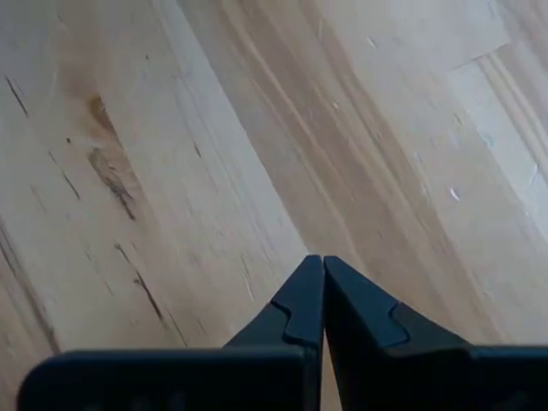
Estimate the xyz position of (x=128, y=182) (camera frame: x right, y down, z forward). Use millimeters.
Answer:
(-54, -9, 140)

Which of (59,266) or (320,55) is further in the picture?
(320,55)

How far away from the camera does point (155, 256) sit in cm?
13.5

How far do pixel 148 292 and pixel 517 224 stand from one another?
14.6cm

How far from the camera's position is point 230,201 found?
0.463 feet

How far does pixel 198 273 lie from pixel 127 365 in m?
0.101

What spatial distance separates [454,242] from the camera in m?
0.143

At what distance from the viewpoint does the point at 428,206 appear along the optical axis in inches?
5.71

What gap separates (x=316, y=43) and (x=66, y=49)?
0.100 metres

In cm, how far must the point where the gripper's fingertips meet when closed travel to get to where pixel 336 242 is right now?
3.3

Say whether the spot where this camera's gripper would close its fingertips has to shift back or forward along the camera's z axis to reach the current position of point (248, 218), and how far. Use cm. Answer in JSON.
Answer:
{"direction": "forward", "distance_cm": 3.2}

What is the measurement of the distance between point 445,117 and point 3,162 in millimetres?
173

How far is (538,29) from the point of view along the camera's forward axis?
166 millimetres

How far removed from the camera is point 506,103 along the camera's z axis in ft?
0.514

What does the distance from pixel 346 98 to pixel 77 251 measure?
11.8 cm

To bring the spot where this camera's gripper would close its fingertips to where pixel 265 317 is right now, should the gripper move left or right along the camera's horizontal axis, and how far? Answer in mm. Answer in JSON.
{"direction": "left", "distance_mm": 17}

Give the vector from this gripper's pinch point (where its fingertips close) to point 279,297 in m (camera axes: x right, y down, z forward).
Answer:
(-0.015, 0.000, -0.031)

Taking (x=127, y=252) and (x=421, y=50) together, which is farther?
(x=421, y=50)

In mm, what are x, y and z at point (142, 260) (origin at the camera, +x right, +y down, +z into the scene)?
(-47, 20, 135)

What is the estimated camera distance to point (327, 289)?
8.6cm

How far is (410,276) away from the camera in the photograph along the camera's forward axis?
139 mm

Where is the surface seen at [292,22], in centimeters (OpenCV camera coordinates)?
(0.8, -7.8, 15.8)

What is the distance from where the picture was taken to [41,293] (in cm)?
13.1

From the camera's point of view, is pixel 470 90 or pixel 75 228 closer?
pixel 75 228

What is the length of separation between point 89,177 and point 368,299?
11.2cm
